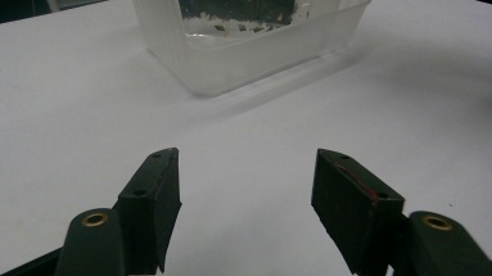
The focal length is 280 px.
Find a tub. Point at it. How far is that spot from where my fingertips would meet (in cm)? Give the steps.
Where the fingertips would meet: at (243, 172), depth ≈ 11.4 cm
Tub: at (249, 44), depth ≈ 23.3 cm
Ahead = object depth − fingertip depth = 23.3 − 11.4 = 11.9 cm
Right of the fingertips ≈ 1.6 cm
Down from the fingertips ≈ -10.0 cm
Distance = √(ahead² + right² + down²) = √(11.9² + 1.6² + (-10.0)²) = 15.6 cm
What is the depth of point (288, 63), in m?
0.285
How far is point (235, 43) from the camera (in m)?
0.225
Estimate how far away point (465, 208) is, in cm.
18.7
